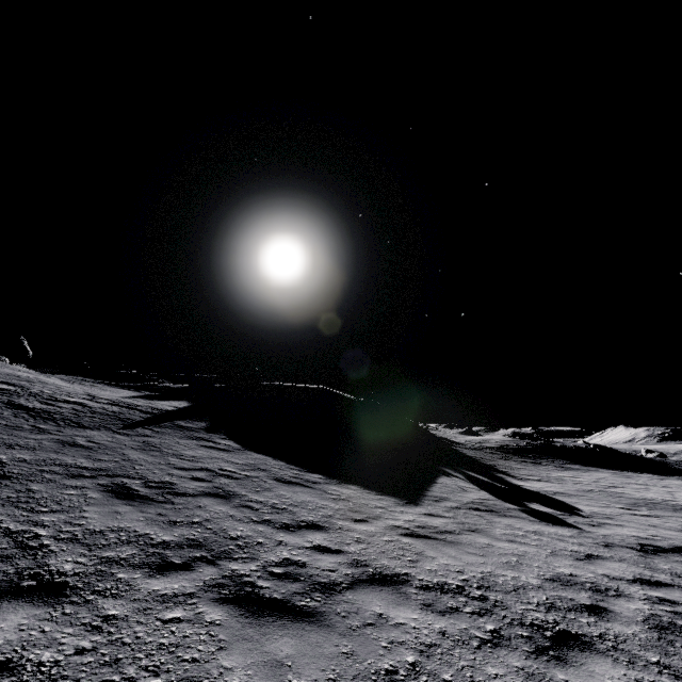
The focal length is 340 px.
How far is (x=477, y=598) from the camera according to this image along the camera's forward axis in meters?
4.67

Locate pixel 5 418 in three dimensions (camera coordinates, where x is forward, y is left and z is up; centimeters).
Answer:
(1073, 1055, -243)

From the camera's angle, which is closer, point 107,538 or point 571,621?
point 571,621

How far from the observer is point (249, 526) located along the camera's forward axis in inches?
239

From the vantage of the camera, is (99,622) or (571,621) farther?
(571,621)

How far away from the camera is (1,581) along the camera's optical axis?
11.7ft

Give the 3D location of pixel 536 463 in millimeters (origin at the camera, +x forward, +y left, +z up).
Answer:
(32000, -18350, -11450)

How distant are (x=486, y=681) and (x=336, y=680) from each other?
142cm

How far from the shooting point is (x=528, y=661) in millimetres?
3498

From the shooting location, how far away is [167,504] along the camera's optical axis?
21.0ft

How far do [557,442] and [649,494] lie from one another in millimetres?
31551

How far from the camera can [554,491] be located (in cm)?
1547

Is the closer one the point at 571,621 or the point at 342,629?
the point at 342,629

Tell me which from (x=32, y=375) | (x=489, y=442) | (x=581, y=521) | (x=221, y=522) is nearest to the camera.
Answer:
(x=221, y=522)

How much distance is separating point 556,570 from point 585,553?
1784mm

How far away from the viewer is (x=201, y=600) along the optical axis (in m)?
3.77

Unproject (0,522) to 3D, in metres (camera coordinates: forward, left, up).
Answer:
(4.68, 4.68, -2.50)

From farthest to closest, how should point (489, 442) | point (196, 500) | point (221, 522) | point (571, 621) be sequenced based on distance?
point (489, 442) → point (196, 500) → point (221, 522) → point (571, 621)

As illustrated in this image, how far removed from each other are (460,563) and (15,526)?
6715mm

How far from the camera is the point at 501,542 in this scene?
7.20 metres

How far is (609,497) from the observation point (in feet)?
51.5

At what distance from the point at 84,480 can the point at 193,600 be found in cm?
472

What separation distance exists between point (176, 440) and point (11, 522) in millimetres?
7749
